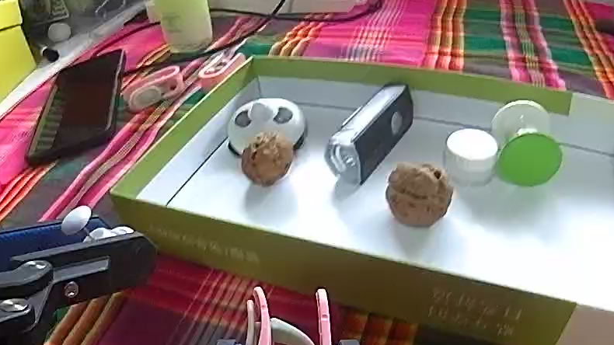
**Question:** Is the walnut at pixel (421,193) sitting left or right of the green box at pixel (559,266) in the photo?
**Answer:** left

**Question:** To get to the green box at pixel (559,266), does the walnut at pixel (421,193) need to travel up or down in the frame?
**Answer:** down

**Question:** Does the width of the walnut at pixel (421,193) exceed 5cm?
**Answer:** no

